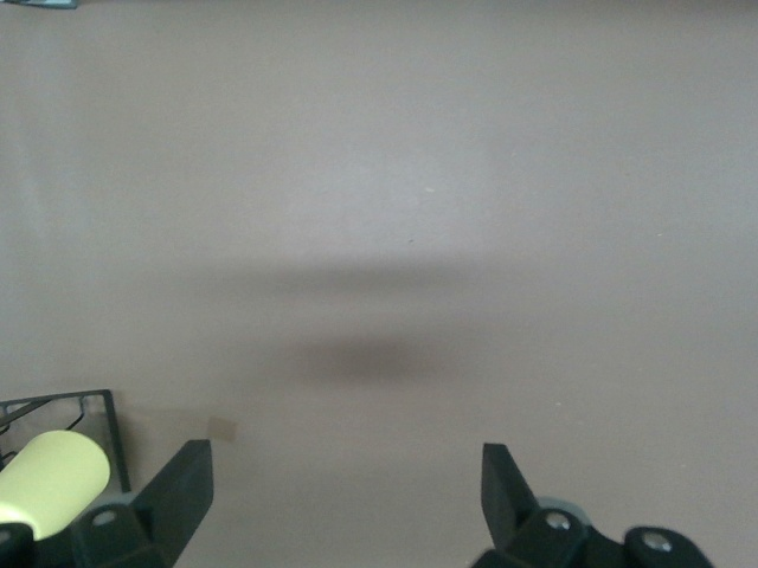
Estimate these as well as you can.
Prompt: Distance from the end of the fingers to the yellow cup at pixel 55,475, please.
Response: 13.6 inches

